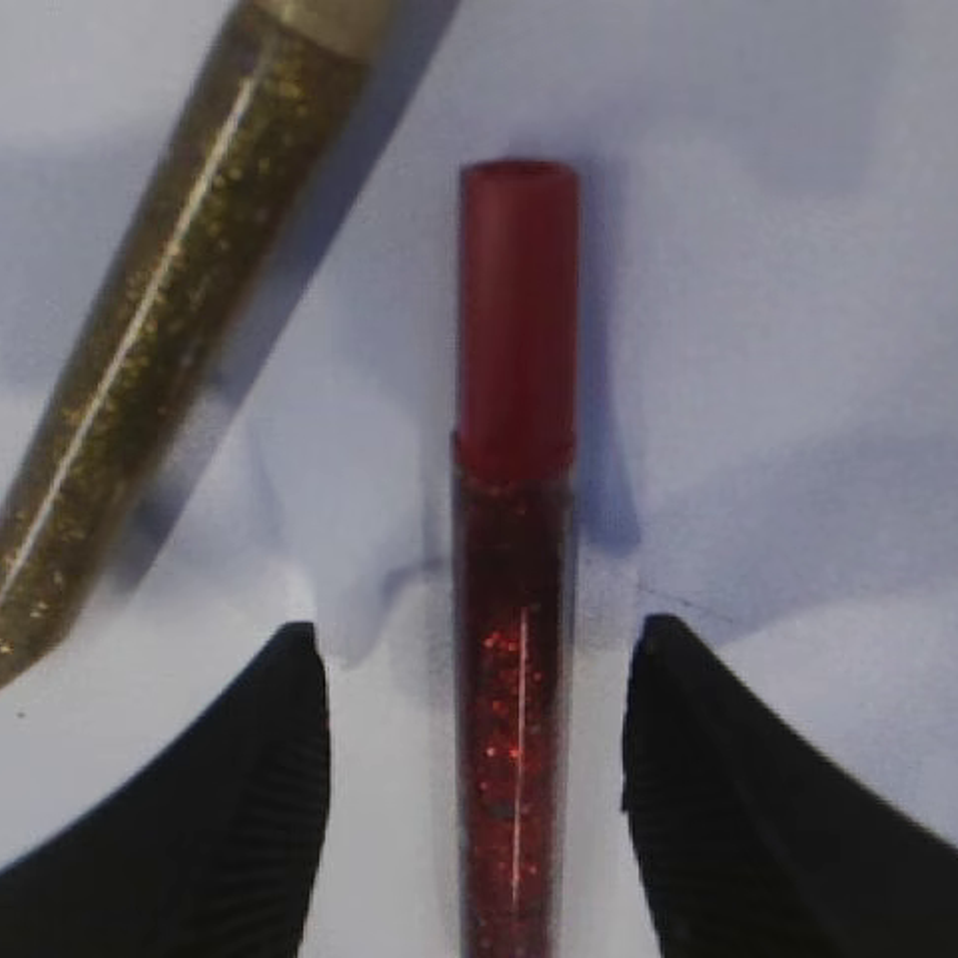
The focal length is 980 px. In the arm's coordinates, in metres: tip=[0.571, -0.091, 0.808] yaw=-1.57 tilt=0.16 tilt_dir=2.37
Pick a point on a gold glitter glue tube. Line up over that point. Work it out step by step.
Gold glitter glue tube: at (284, 70)
Spot straight below the gripper: (471, 646)
Offset right in the image ≈ -0.018 m
Offset up in the image ≈ 0.066 m
Image right, in the arm's axes = (cos(yaw), sin(yaw)) = (cos(-1.57), sin(-1.57)) = (0.001, -1.000)
Image up, in the arm's axes = (-sin(yaw), cos(yaw)) = (1.000, 0.001)
Move = offset right × image right + offset up × image up = -0.018 × (0.001, -1.000) + 0.066 × (1.000, 0.001) = (0.066, 0.018) m
New position = tip + move = (0.571, -0.091) + (0.066, 0.018) = (0.637, -0.073) m
Length of the move = √(0.066² + 0.018²) = 0.068 m
Lined up already (within 0.02 m)? 0.068 ≥ 0.02, so no
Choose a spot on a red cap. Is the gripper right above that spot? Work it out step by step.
Red cap: at (519, 268)
Spot straight below the gripper: (471, 646)
Offset right in the image ≈ 0.004 m
Offset up in the image ≈ 0.049 m
Image right, in the arm's axes = (cos(yaw), sin(yaw)) = (cos(-1.57), sin(-1.57)) = (0.001, -1.000)
Image up, in the arm's axes = (-sin(yaw), cos(yaw)) = (1.000, 0.001)
Move = offset right × image right + offset up × image up = 0.004 × (0.001, -1.000) + 0.049 × (1.000, 0.001) = (0.049, -0.004) m
New position = tip + move = (0.571, -0.091) + (0.049, -0.004) = (0.620, -0.095) m
Length of the move = √(0.049² + (-0.004)²) = 0.049 m
Lined up (within 0.02 m)? 0.049 ≥ 0.02, so no
